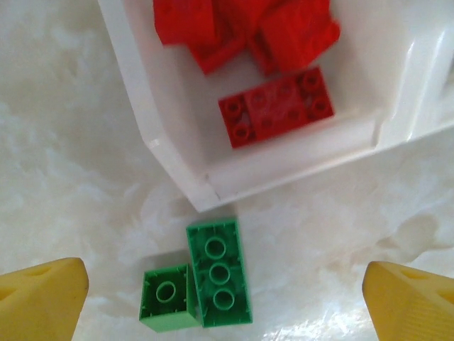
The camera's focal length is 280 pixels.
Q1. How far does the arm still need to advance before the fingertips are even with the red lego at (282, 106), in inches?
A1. About 3.8 inches, forward only.

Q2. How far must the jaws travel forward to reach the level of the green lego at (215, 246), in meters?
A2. About 0.066 meters, forward only.

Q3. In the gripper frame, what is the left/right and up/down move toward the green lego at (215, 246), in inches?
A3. It's 0.2 inches left and 1.8 inches down.

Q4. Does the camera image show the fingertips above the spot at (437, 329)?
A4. Yes.

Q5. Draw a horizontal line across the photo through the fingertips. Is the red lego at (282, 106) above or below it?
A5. The red lego at (282, 106) appears above the fingertips in the photo.

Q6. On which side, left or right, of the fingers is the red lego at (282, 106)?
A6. Right, that's it.

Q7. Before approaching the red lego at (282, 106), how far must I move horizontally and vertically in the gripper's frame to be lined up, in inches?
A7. The gripper should go 1.3 inches right and 1.4 inches up.

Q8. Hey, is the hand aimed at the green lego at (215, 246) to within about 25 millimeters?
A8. No.

